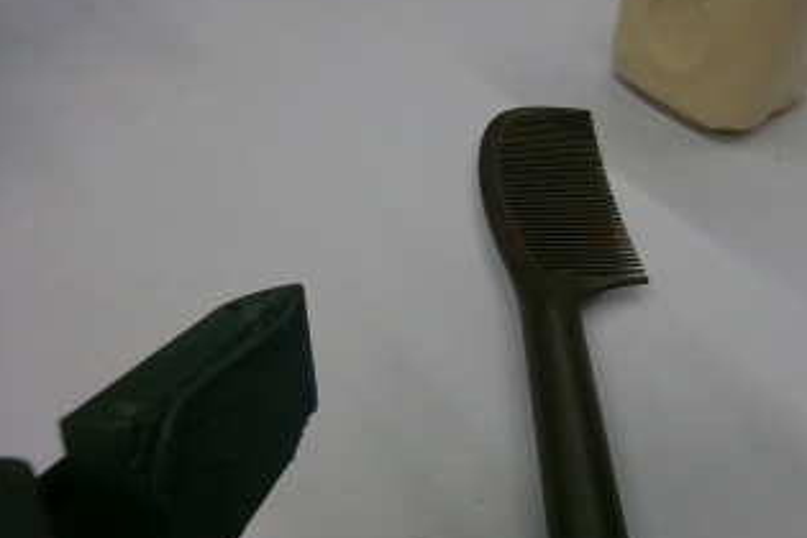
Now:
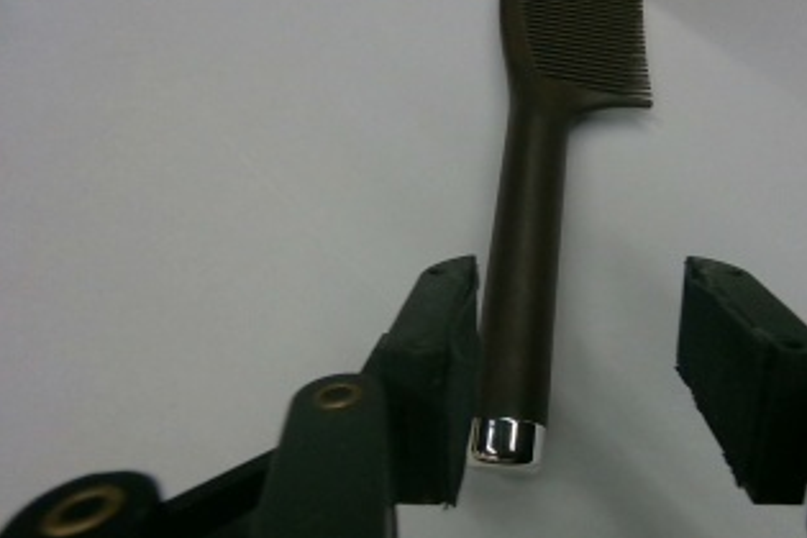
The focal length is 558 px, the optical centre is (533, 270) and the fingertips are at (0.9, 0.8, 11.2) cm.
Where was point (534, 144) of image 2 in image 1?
[557, 337]
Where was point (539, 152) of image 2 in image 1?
[564, 344]
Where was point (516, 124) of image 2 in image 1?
[531, 321]
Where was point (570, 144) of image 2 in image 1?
[585, 327]
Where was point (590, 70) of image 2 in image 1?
[583, 256]
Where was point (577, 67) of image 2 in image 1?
[571, 255]
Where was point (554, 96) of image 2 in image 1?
[560, 285]
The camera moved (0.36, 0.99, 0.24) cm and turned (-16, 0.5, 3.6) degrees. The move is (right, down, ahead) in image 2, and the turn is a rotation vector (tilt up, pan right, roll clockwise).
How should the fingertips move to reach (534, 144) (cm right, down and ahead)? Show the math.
In image 1: (557, 337)
Lens distortion: small
Without the rotation = (557, 337) rotated by (16, -0.5, -3.6) degrees = (551, 179)
Disparity in y = 179 - 144 = 35 px
Pixels from centre = 179 - 270 = -91 px
Depth = (focal length · move down - pixels from centre · move ahead) / disparity = (558 · 0.99 - (-91) · 0.24) / 35 = (552.42 - (-21.84)) / 35 = 574.26 / 35 = 16.4 cm
Right of the camera = (x - centre x) · depth / focal length = (534 - 533) · 16.4 / 558 = 0.0 cm
Down from the camera = (y - centre y) · depth / focal length = (144 - 270) · 16.4 / 558 = -3.7 cm
From the fingertips = (right, down, depth) - fingertips = (0.0, -3.7, 16.4) - (0.9, 0.8, 11.2) = (-0.9, -4.5, 5.2) cm
Between the fingers? no
